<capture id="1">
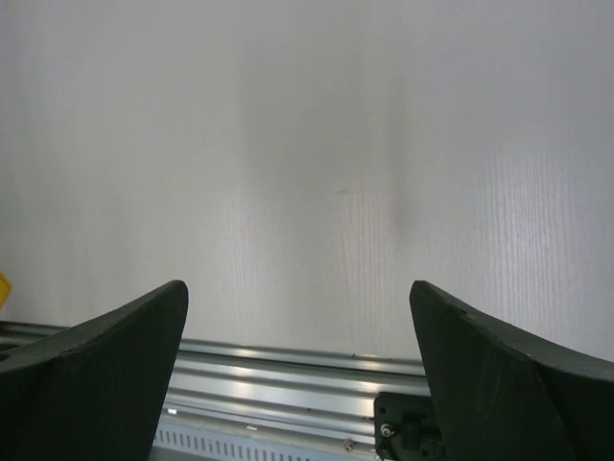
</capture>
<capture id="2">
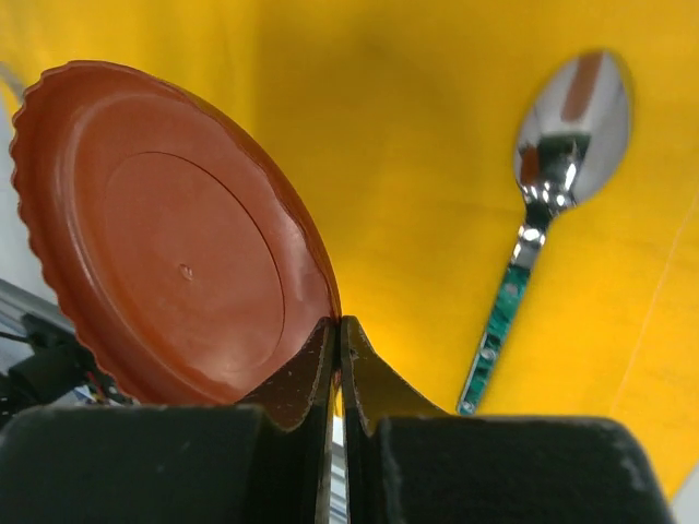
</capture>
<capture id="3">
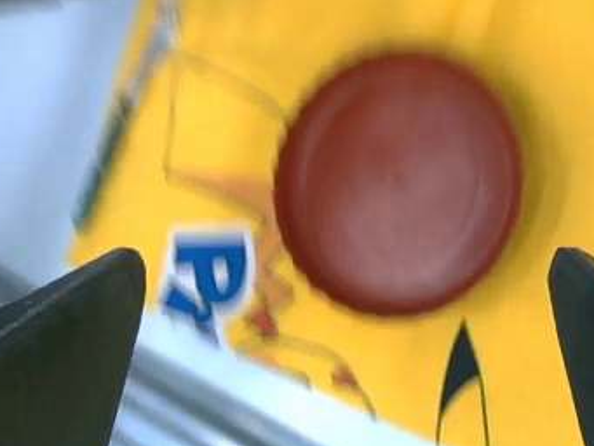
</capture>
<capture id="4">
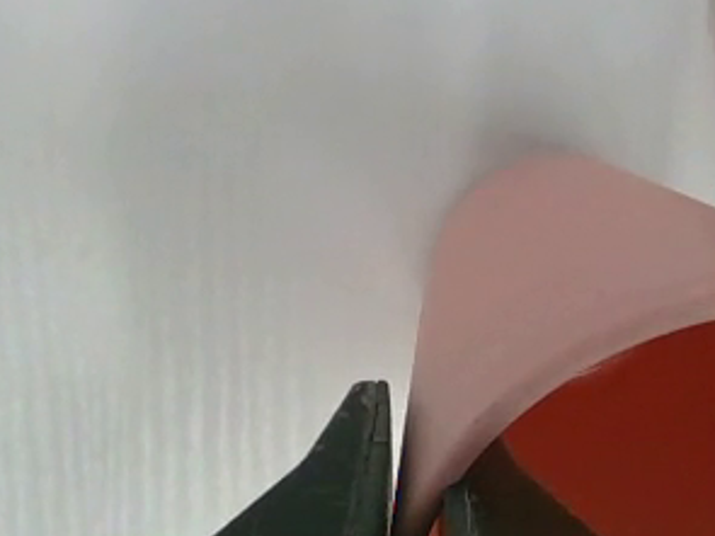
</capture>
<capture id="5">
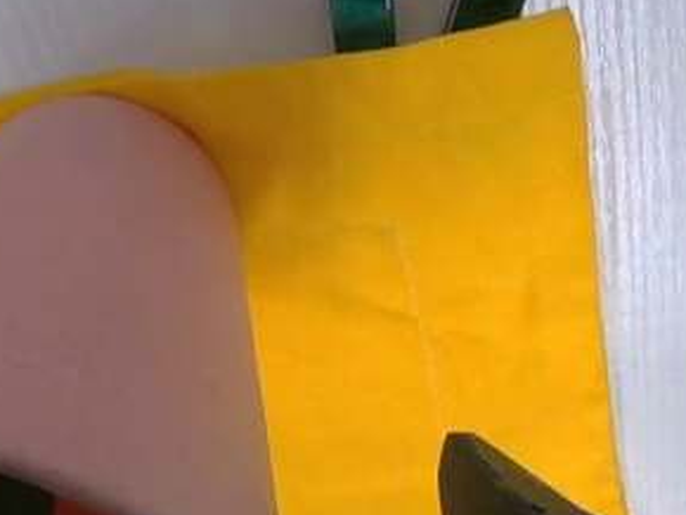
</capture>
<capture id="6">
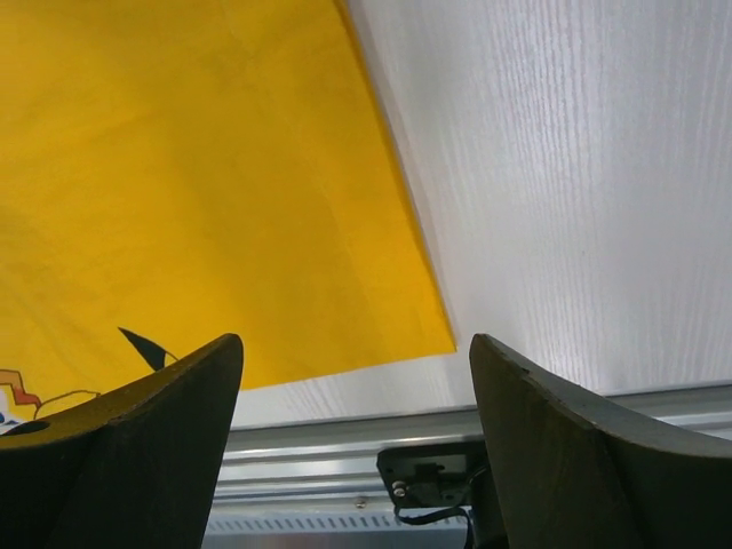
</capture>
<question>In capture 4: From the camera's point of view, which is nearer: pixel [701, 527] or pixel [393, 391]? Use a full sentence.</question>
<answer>Comparing pixel [701, 527] and pixel [393, 391], the smaller distance from the camera belongs to pixel [701, 527].</answer>
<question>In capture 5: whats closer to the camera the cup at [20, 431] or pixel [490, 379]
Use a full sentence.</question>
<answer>Comparing the cup at [20, 431] with pixel [490, 379], the nearer to the camera is the cup at [20, 431].</answer>
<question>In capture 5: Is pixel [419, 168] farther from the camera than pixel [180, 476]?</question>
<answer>Yes</answer>
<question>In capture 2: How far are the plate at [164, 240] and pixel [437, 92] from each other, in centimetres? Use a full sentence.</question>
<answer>The segment joining the plate at [164, 240] and pixel [437, 92] has a length of 14.0 cm.</answer>
